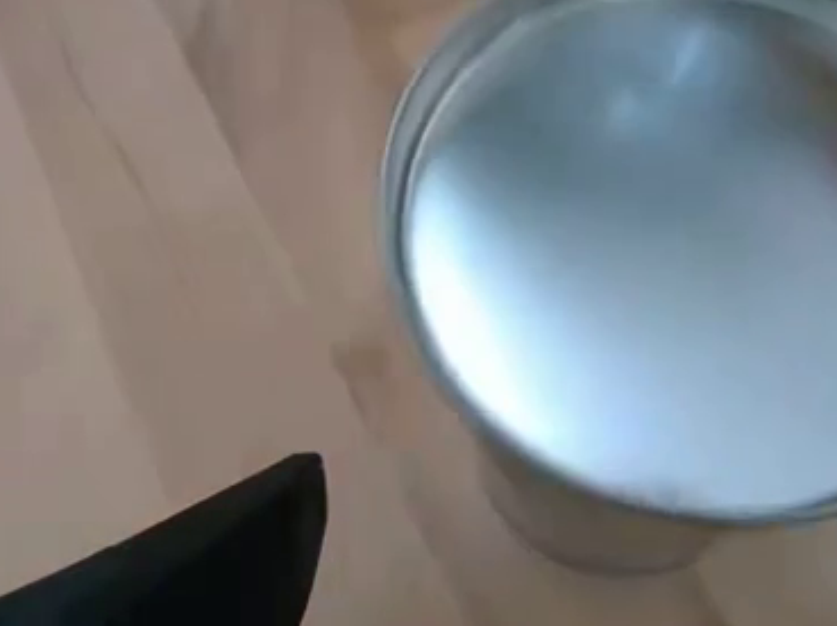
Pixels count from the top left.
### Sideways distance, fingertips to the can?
right: 0.011 meters

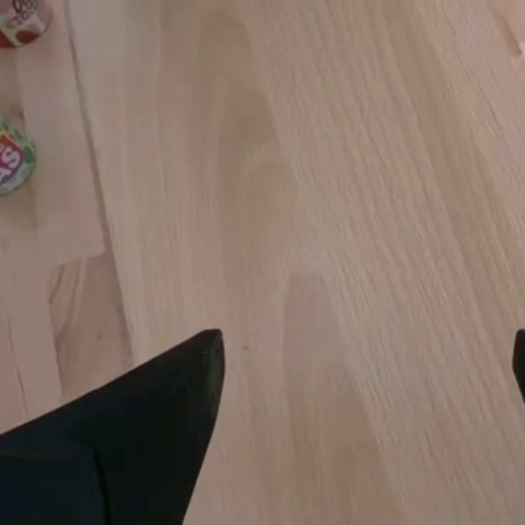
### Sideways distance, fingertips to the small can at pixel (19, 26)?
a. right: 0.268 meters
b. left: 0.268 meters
b.

